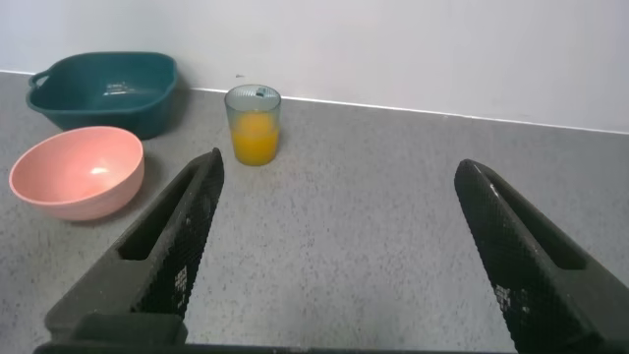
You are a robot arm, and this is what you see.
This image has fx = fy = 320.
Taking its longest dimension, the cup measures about 13.1 cm.
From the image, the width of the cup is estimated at 7.4 cm.
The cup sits 46.7 cm from the camera.
